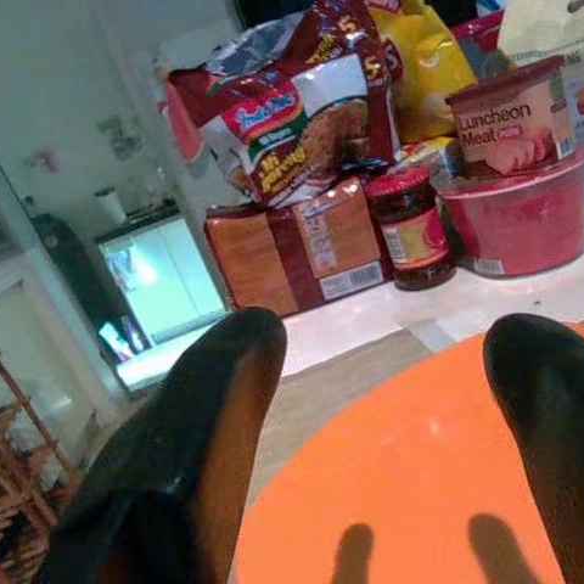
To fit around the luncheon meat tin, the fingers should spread 9.2 cm.
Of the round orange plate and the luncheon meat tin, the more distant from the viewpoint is the luncheon meat tin.
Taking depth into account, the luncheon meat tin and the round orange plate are 29.5 cm apart.
